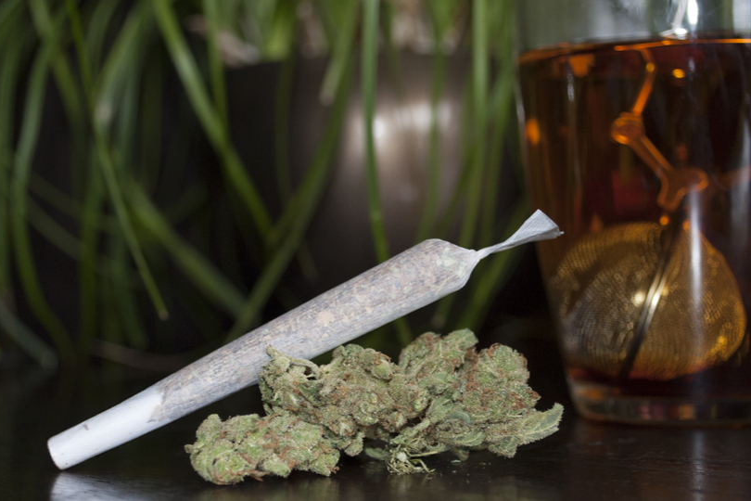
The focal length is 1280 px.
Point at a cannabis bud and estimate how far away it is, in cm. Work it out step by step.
Position in the image: (377, 409)
Edge pixels: (185, 446), (560, 405)
Size in pixels = √((560 − 185)² + (446 − 405)²) = 377 px
Actual size ≈ 6.8 cm
Distance = focal length × actual size / size in pixels = 1280 × 6.8 / 377 = 23.1 cm
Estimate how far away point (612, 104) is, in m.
0.27
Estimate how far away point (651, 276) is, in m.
0.27
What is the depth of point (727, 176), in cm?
26.6
